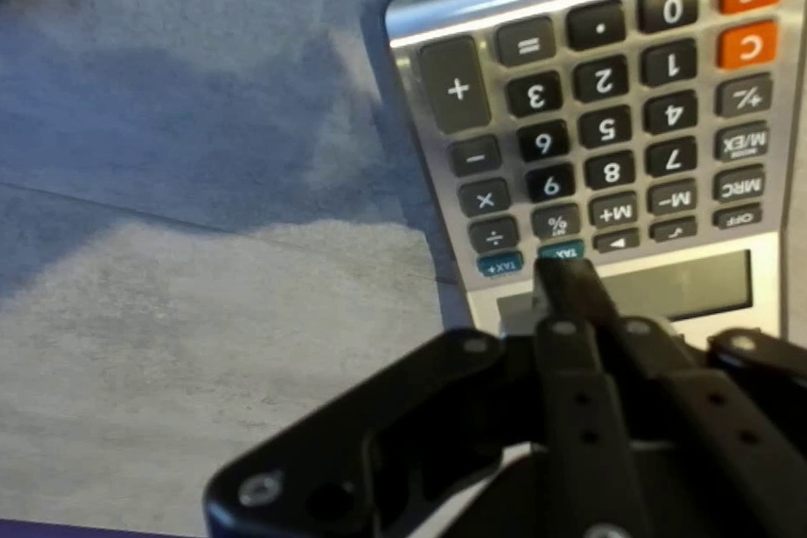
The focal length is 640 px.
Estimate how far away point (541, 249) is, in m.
0.193
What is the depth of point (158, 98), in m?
0.172
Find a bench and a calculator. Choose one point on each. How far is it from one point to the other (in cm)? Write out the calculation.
Bench: pixel (150, 365), depth: about 24.4 cm
Calculator: pixel (605, 129), depth: about 16.8 cm
Offset in the image plane: about 17.4 cm
Depth offset = 24.4 - 16.8 = 7.6 cm
Distance = sqrt(offset in the image plane^2 + depth offset^2) = sqrt(17.4^2 + 7.6^2) = 19.0 cm
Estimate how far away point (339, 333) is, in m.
0.236
